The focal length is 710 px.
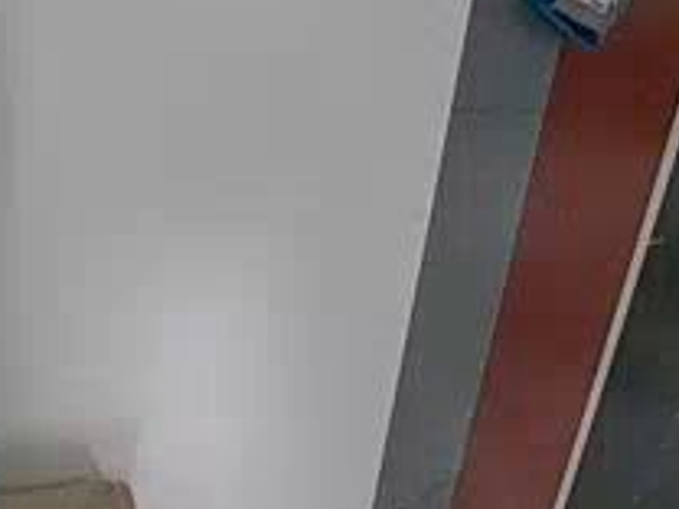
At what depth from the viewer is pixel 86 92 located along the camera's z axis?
27.0 cm

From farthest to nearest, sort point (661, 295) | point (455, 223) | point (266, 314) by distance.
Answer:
1. point (661, 295)
2. point (455, 223)
3. point (266, 314)

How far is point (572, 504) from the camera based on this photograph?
324.3 centimetres

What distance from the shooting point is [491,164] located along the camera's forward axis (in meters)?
1.97

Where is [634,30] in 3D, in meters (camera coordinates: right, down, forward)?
(0.860, -0.661, 2.280)

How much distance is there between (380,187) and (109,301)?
0.17 m

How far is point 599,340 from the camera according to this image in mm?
2851

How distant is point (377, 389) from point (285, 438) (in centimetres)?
7.9

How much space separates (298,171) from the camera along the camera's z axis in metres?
0.36

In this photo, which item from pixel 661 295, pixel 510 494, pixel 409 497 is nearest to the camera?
pixel 409 497

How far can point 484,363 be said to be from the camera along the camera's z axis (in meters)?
2.30

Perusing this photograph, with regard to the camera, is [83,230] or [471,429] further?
[471,429]

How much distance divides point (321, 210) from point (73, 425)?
0.557 feet

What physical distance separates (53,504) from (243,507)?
0.454 ft

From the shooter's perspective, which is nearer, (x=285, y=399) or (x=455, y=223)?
(x=285, y=399)

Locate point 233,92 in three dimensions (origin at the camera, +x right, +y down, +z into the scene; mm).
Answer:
(-49, -73, 320)

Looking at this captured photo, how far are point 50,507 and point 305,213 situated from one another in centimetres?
19.3

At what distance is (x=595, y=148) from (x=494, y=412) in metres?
0.91

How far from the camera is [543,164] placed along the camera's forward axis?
2156 mm

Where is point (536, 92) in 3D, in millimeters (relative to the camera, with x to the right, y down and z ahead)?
(516, -431, 2018)

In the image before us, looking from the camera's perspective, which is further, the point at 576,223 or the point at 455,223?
the point at 576,223

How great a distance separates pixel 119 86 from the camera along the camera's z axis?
0.915 feet

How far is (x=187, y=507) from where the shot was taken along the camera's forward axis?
0.38 meters
